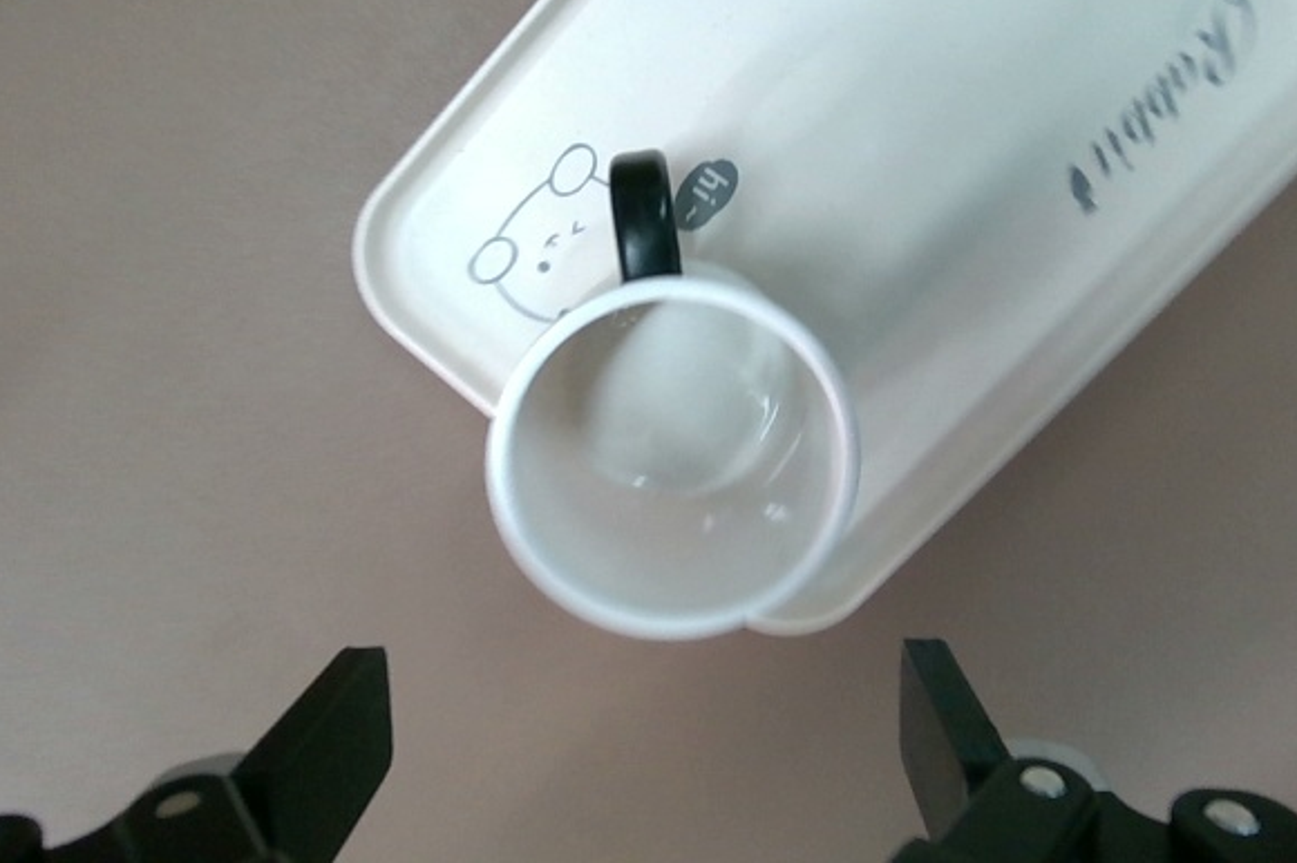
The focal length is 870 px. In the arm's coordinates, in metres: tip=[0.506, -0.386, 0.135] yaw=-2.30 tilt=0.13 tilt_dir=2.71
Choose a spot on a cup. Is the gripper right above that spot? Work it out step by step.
Cup: at (671, 463)
Where the gripper would land: (659, 423)
Error right in the image ≈ 0.004 m
Error up in the image ≈ -0.015 m
Image right, in the arm's axes = (cos(yaw), sin(yaw)) = (cos(-2.30), sin(-2.30)) = (-0.666, -0.746)
Image up, in the arm's axes = (-sin(yaw), cos(yaw)) = (0.746, -0.666)
Move = error right × image right + error up × image up = 0.004 × (-0.666, -0.746) + (-0.015) × (0.746, -0.666) = (-0.014, 0.007) m
Target = tip + move = (0.506, -0.386) + (-0.014, 0.007) = (0.492, -0.379) m
Length of the move = √((-0.014)² + 0.007²) = 0.016 m
Lined up (within 0.02 m)? 0.016 < 0.02, so yes
